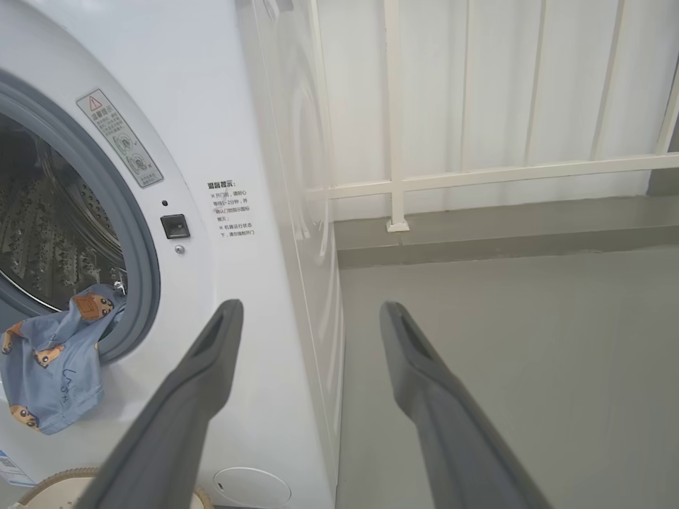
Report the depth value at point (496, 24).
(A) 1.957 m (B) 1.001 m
(B) 1.001 m
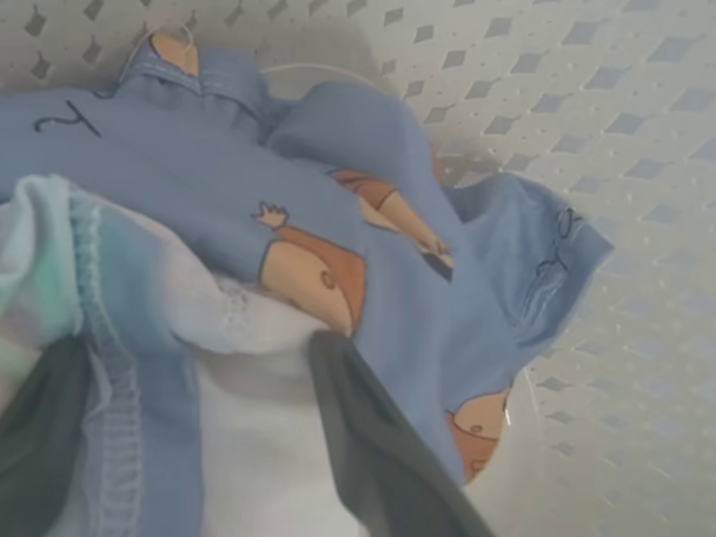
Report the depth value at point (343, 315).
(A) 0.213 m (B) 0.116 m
(B) 0.116 m
